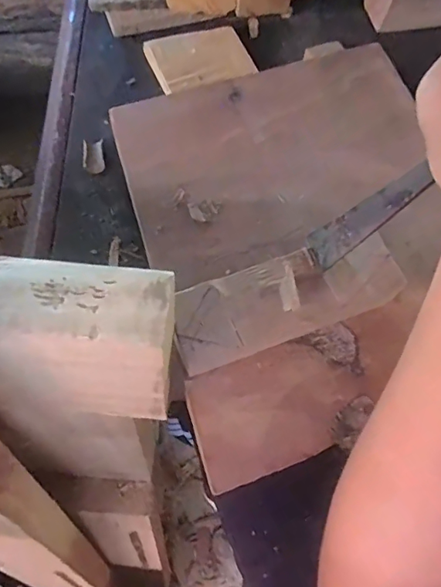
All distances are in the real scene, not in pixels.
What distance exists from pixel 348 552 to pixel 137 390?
0.13m

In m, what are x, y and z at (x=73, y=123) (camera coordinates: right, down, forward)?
(-0.109, -0.127, 0.361)

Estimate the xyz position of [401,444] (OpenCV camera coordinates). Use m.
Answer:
(0.076, 0.063, 0.207)

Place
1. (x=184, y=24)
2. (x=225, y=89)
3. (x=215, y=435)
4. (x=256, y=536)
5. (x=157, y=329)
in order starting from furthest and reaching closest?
(x=256, y=536)
(x=184, y=24)
(x=225, y=89)
(x=215, y=435)
(x=157, y=329)

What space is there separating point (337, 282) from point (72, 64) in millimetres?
275

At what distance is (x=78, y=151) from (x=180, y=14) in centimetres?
14.5

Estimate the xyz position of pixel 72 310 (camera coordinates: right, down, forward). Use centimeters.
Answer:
(-6.2, 0.7, 20.3)

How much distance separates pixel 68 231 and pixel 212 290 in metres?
0.13

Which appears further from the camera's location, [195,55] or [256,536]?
[256,536]

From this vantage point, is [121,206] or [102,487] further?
[102,487]

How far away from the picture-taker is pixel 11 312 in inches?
7.82

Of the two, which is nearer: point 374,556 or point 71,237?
point 374,556

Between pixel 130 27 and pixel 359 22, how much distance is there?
191mm

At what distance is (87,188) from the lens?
344 millimetres

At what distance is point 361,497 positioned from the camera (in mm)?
224

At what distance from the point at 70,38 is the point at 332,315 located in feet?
1.01

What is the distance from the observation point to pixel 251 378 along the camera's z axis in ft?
0.92

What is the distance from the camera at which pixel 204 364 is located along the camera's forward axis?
25.4 centimetres

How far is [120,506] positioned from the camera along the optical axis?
1.562ft

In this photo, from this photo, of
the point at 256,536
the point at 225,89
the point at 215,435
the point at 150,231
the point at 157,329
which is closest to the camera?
the point at 157,329

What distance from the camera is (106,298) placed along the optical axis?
0.21 meters

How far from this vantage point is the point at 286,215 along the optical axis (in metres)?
0.32

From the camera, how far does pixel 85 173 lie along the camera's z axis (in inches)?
13.62
